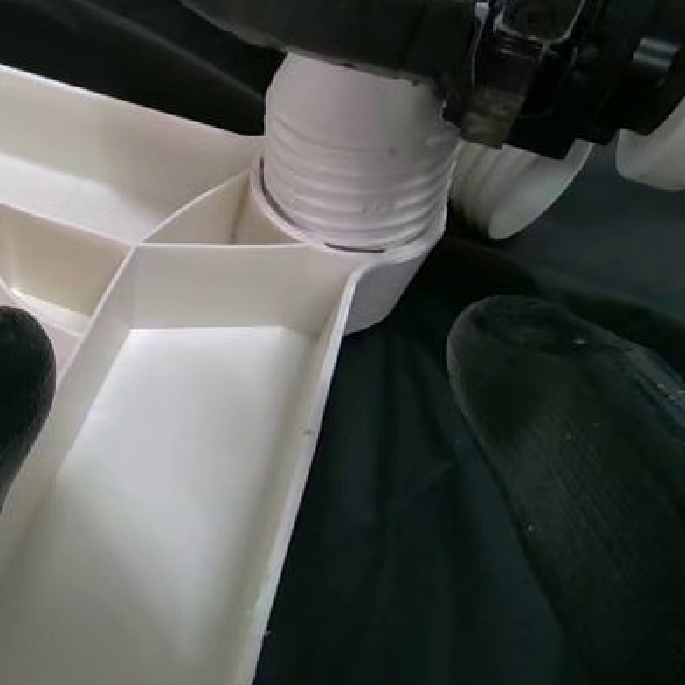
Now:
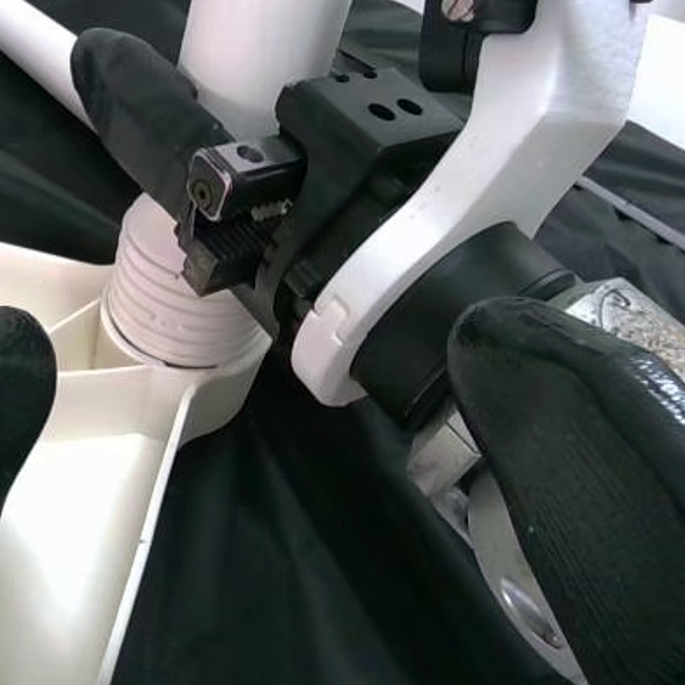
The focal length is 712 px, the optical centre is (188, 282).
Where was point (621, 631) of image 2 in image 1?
on the gripper
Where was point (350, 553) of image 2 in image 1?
hidden
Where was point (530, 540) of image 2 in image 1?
on the gripper
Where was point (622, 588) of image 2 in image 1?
on the gripper
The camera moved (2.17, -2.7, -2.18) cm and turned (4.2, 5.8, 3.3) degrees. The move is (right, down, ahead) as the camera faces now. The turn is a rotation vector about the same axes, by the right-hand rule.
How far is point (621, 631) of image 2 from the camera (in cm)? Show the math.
Same point in image 1: it moves with the camera, so can't triangulate
Depth by eye ≈ 6.8 cm
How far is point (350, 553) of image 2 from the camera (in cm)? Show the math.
Same point in image 1: hidden, so can't triangulate
Depth by eye ≈ 20.2 cm
